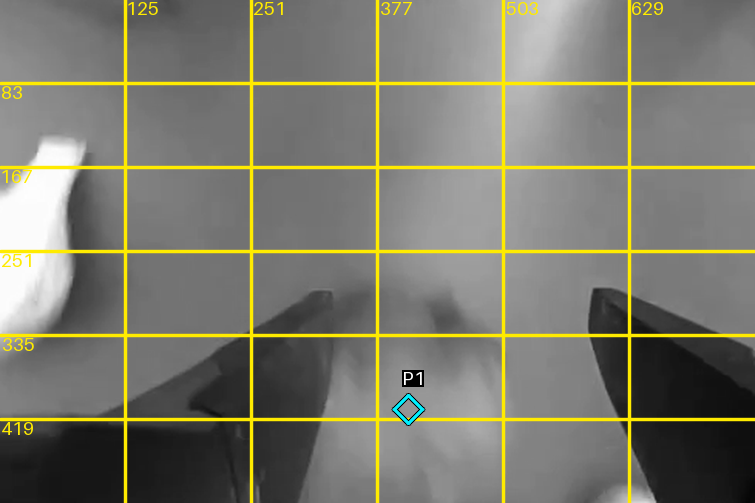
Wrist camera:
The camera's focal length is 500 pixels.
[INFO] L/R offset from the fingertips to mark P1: Left: 1.0 cm
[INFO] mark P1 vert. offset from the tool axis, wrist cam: Down: 2.5 cm
